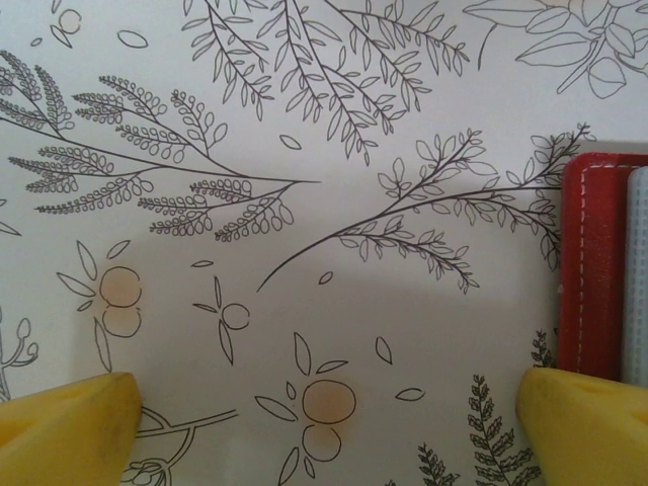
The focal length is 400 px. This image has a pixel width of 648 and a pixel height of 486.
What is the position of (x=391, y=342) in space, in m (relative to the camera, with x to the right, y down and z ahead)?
(0.015, 0.024, 0.094)

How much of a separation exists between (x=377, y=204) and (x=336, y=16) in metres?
0.047

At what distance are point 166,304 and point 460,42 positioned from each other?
0.096m

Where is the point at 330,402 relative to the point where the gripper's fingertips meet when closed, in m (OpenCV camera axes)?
(-0.001, 0.004, 0.001)

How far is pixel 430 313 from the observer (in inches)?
3.71

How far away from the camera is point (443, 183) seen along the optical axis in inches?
3.72

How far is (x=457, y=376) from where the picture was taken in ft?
0.308

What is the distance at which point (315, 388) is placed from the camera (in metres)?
0.095

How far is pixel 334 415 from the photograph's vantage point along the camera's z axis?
94mm

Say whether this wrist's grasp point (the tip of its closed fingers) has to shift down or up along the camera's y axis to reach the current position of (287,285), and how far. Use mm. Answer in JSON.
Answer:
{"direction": "up", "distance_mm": 24}

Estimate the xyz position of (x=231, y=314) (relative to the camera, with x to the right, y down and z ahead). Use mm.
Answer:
(-23, 17, 95)

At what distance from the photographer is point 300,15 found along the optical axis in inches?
3.79

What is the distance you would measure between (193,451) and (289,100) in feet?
0.290

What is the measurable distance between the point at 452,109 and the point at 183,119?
0.215 ft

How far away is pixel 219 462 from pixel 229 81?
9.3cm

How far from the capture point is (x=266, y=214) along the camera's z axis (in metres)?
0.096

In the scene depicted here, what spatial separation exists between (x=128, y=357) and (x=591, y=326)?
0.109m

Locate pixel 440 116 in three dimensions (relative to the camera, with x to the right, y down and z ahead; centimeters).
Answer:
(2.7, -3.1, 9.5)

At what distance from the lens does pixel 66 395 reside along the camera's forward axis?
0.078 meters

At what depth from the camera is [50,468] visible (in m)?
0.065

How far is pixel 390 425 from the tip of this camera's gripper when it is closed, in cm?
1.6

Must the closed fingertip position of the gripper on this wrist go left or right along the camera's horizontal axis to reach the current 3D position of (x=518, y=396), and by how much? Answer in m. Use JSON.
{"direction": "right", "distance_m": 0.044}
